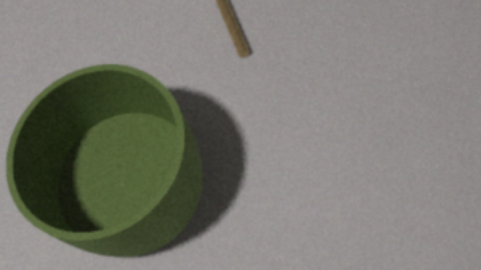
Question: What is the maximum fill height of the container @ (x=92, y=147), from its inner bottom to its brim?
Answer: approx. 1.0 inches

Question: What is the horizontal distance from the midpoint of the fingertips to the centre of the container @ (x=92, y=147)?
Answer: approx. 3.0 inches

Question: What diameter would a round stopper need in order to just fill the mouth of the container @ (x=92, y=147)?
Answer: approx. 1.9 inches

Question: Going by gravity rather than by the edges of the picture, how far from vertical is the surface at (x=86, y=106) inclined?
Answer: approx. 4 deg

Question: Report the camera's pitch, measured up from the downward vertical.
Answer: approx. 26 deg

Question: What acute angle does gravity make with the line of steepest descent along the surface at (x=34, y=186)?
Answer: approx. 2 deg

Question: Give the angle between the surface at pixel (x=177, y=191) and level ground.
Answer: approx. 90 deg

